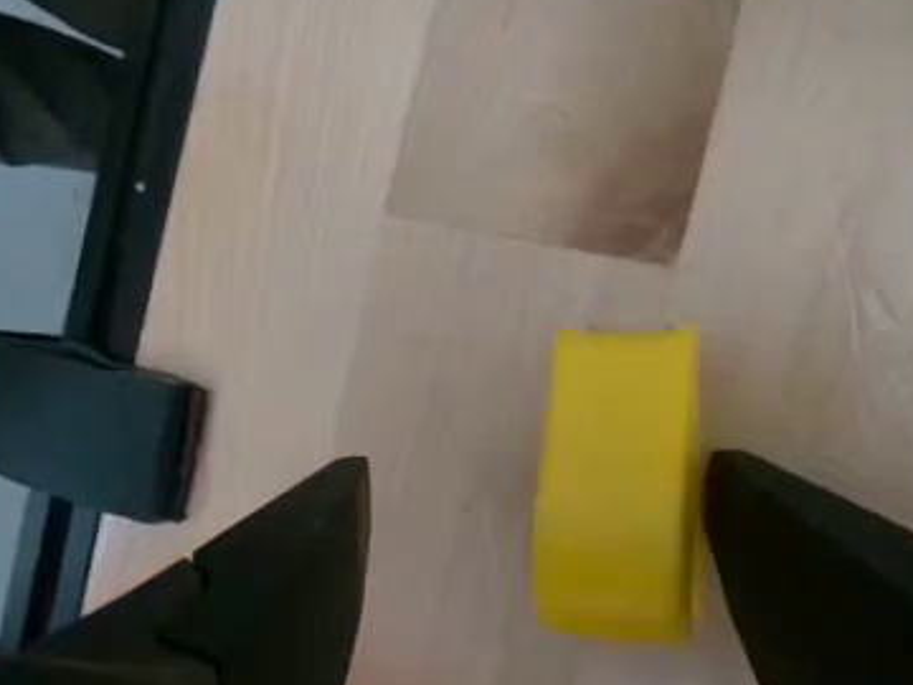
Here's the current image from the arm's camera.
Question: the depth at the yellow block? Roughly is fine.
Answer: 0.10 meters

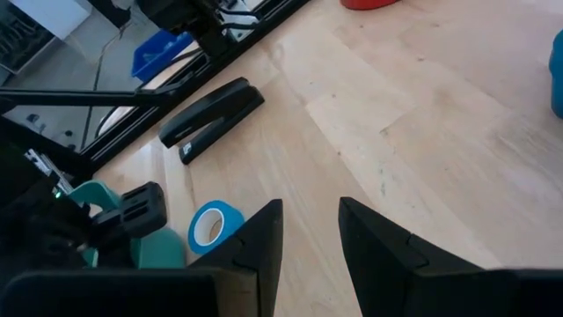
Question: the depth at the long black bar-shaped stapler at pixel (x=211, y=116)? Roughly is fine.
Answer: 0.40 meters

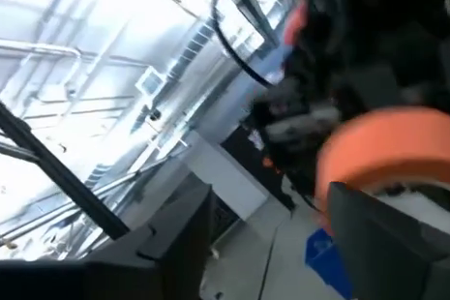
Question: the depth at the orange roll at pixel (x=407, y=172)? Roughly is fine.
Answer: 0.10 meters

